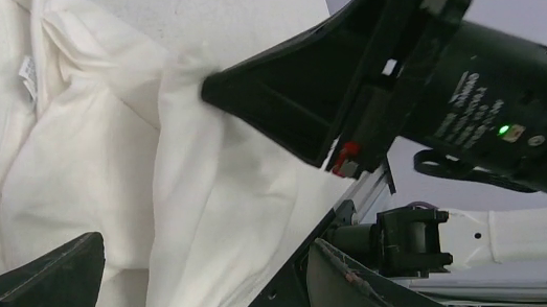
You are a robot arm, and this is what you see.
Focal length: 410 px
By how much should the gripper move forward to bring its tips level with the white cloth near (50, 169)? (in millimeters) 86 mm from the fingertips.
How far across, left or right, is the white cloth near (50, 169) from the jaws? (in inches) 3.8 in to the left, roughly.
